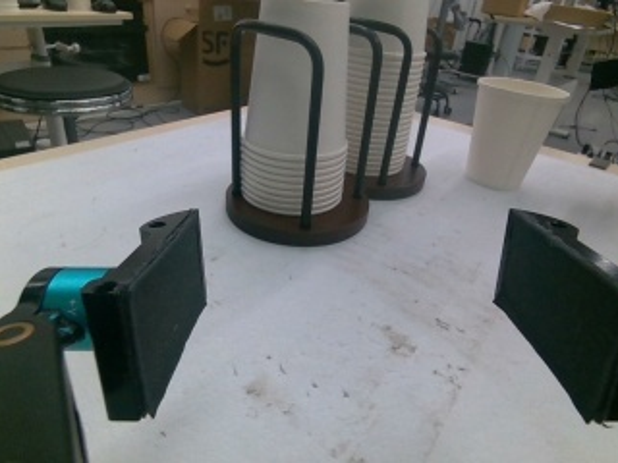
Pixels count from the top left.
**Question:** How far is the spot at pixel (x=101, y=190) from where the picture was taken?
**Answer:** 32.2 cm.

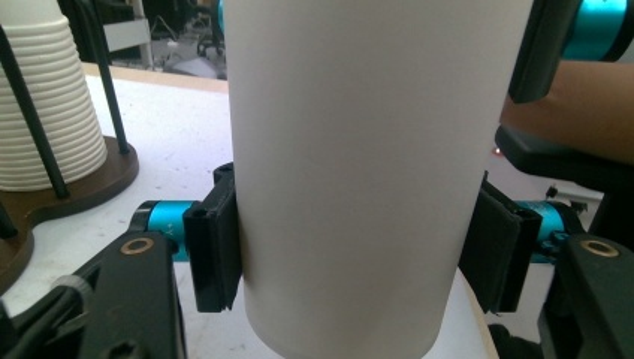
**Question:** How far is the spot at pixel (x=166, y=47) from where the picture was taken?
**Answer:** 302.3 cm.

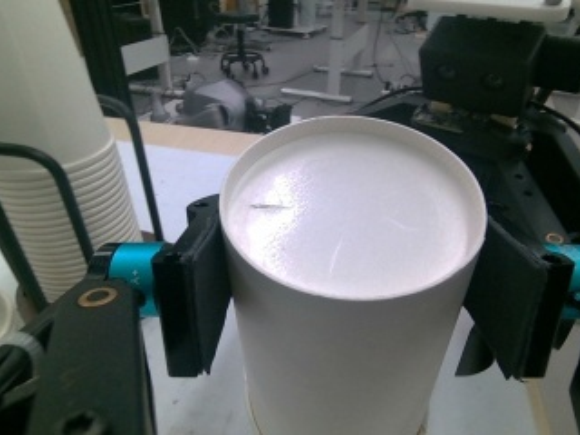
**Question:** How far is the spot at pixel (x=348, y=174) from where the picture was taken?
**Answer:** 9.2 cm.

